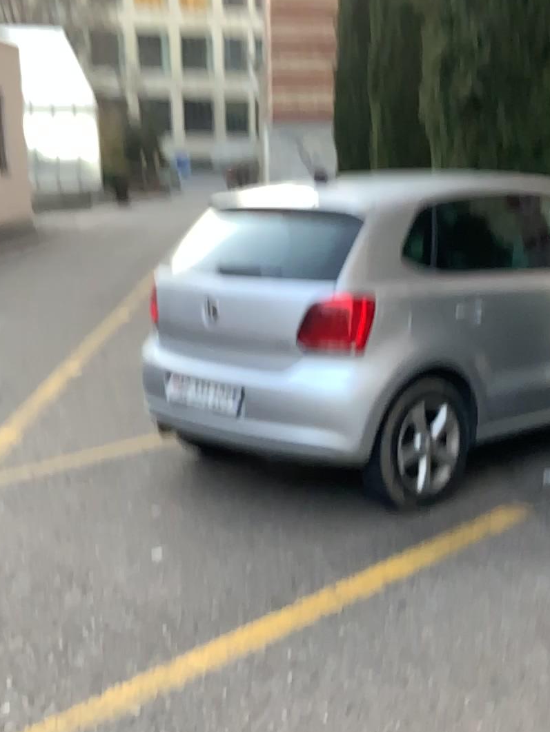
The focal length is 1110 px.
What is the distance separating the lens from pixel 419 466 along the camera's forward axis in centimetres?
467

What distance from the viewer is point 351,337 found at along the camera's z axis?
464cm

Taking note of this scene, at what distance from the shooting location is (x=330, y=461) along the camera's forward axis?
15.1 feet

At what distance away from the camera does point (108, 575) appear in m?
4.03

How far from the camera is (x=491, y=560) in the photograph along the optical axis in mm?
3975

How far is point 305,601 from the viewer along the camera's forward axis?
3647 mm

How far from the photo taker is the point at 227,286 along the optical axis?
16.1 ft

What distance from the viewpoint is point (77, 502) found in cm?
468

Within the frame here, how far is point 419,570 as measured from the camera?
3.88m
